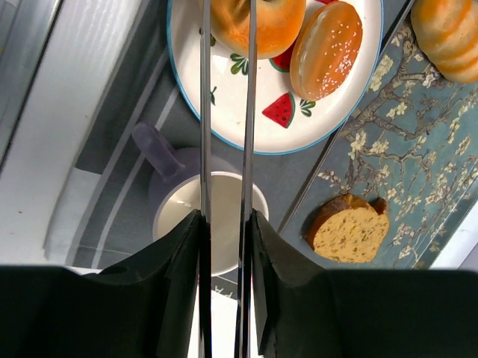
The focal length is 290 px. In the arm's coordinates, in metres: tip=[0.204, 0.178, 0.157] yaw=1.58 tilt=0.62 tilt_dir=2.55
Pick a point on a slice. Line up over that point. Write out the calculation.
Slice: at (349, 229)
Going straight down, the gripper lands at: (202, 182)
Offset right in the image ≈ 0.200 m
Offset up in the image ≈ -0.114 m
Image right, in the arm's axes = (cos(yaw), sin(yaw)) = (cos(1.58), sin(1.58)) = (-0.009, 1.000)
Image up, in the arm's axes = (-sin(yaw), cos(yaw)) = (-1.000, -0.009)
Move = offset right × image right + offset up × image up = 0.200 × (-0.009, 1.000) + (-0.114) × (-1.000, -0.009) = (0.112, 0.201) m
New position = tip + move = (0.204, 0.178) + (0.112, 0.201) = (0.316, 0.379) m
Distance to move = √(0.112² + 0.201²) = 0.230 m
Lined up to begin with (within 0.02 m)? 0.230 ≥ 0.02, so no
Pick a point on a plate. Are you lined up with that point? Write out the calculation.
Plate: at (314, 119)
Going straight down, the gripper lands at: (202, 182)
Offset right in the image ≈ 0.143 m
Offset up in the image ≈ 0.021 m
Image right, in the arm's axes = (cos(yaw), sin(yaw)) = (cos(1.58), sin(1.58)) = (-0.009, 1.000)
Image up, in the arm's axes = (-sin(yaw), cos(yaw)) = (-1.000, -0.009)
Move = offset right × image right + offset up × image up = 0.143 × (-0.009, 1.000) + 0.021 × (-1.000, -0.009) = (-0.022, 0.143) m
New position = tip + move = (0.204, 0.178) + (-0.022, 0.143) = (0.182, 0.321) m
Distance to move = √((-0.022)² + 0.143²) = 0.145 m
Lined up (within 0.02 m)? 0.145 ≥ 0.02, so no
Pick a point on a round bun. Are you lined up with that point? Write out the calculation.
Round bun: at (329, 40)
Going straight down, the gripper lands at: (202, 182)
Offset right in the image ≈ 0.121 m
Offset up in the image ≈ 0.092 m
Image right, in the arm's axes = (cos(yaw), sin(yaw)) = (cos(1.58), sin(1.58)) = (-0.009, 1.000)
Image up, in the arm's axes = (-sin(yaw), cos(yaw)) = (-1.000, -0.009)
Move = offset right × image right + offset up × image up = 0.121 × (-0.009, 1.000) + 0.092 × (-1.000, -0.009) = (-0.093, 0.120) m
New position = tip + move = (0.204, 0.178) + (-0.093, 0.120) = (0.111, 0.298) m
Distance to move = √((-0.093)² + 0.120²) = 0.152 m
Lined up (within 0.02 m)? 0.152 ≥ 0.02, so no
